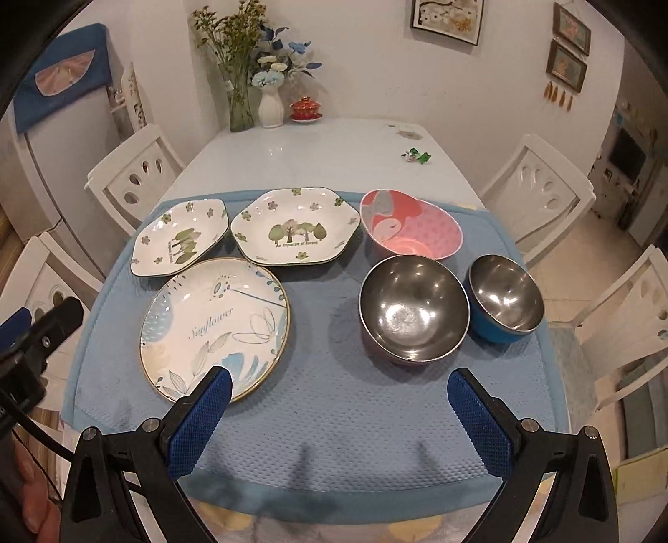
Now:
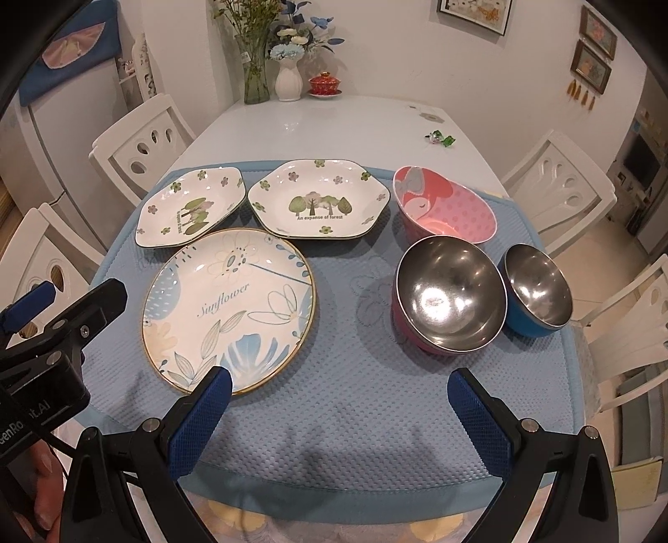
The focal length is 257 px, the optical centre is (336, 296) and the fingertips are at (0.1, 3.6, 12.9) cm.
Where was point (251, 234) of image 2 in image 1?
[234, 263]
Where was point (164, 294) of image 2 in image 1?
[158, 319]
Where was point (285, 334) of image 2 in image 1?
[265, 352]
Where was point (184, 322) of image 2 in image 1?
[177, 343]
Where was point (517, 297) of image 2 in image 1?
[481, 306]
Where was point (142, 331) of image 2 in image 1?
[140, 352]
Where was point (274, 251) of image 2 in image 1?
[254, 277]
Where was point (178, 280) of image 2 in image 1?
[170, 306]
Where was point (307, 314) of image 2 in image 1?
[282, 334]
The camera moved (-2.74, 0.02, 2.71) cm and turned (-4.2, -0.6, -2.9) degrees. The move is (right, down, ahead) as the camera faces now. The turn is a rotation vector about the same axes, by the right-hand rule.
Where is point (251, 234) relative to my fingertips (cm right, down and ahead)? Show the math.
Match in image 1: (234, 263)
Lens distortion: too large to triangulate
Depth ≈ 28.8 cm
Right of the camera ≈ -10.1 cm
Down from the camera ≈ -7.3 cm
Offset = (right, down, depth) - fingertips = (-10.1, -7.3, 28.8) - (0.1, 3.6, 12.9) = (-10.2, -10.9, 15.9) cm
Would closing now pinch that exact spot? no
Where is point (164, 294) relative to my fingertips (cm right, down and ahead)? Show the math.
Match in image 1: (158, 319)
Lens distortion: too large to triangulate
Depth ≈ 25.1 cm
Right of the camera ≈ -20.1 cm
Down from the camera ≈ -0.2 cm
Offset = (right, down, depth) - fingertips = (-20.1, -0.2, 25.1) - (0.1, 3.6, 12.9) = (-20.2, -3.8, 12.2) cm
Would closing now pinch that exact spot? no
